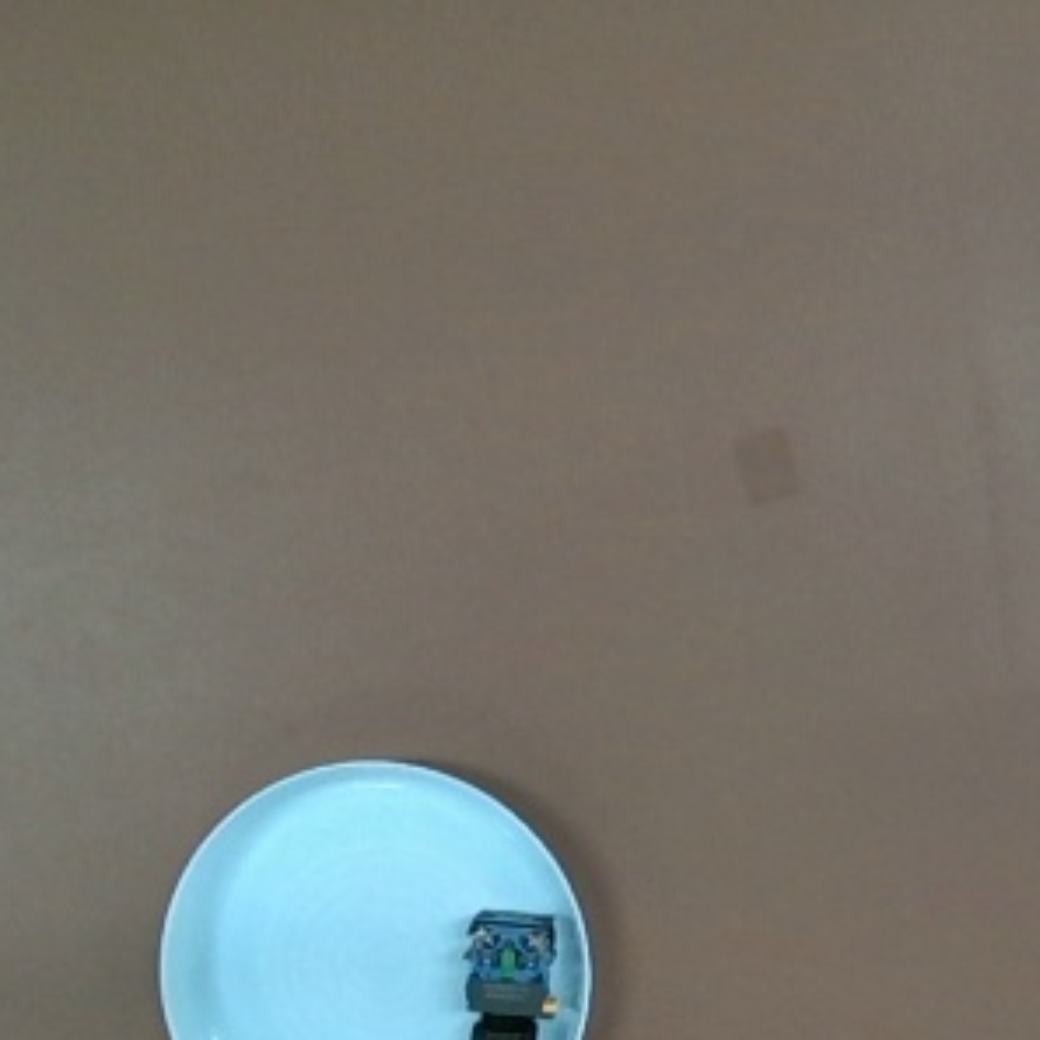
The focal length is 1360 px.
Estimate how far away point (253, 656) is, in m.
0.59
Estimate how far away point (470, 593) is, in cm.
59.0
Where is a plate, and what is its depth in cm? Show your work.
Pixel: (316, 919)
Opposite edges: (162, 971), (590, 971)
Size in the image = 590 − 162 = 428 px
Real size ≈ 18.5 cm
Distance = focal length × real size ÷ size in the image = 1360 × 18.5 ÷ 428 = 58.8 cm
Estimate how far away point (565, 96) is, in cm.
57.7
